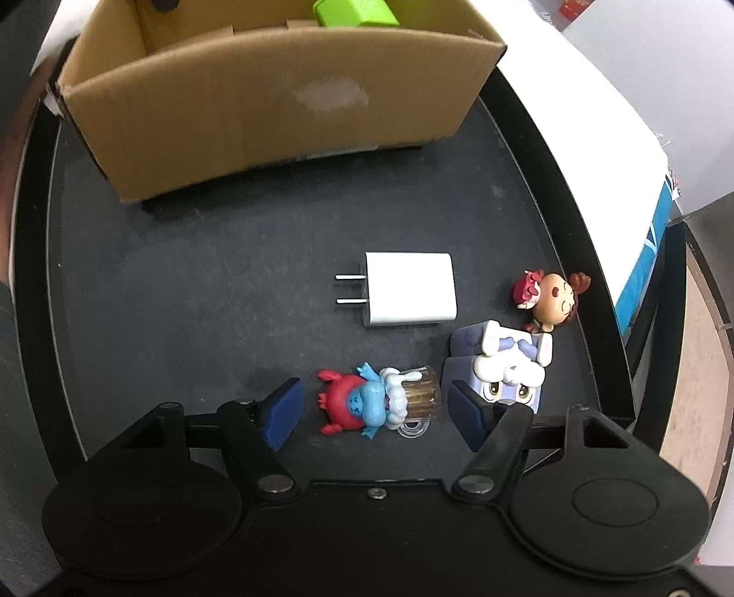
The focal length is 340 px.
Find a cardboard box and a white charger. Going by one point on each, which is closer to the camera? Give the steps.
Cardboard box: at (220, 104), depth ~ 10.8 cm
White charger: at (406, 289), depth ~ 17.7 cm
Compare the depths: 10.8 < 17.7
Answer: cardboard box
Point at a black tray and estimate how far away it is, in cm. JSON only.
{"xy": [197, 297], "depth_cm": 16.8}
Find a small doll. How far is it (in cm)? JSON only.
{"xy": [551, 297], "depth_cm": 19.1}
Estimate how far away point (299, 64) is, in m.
0.105
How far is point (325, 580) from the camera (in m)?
0.035
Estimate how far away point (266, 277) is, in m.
0.180
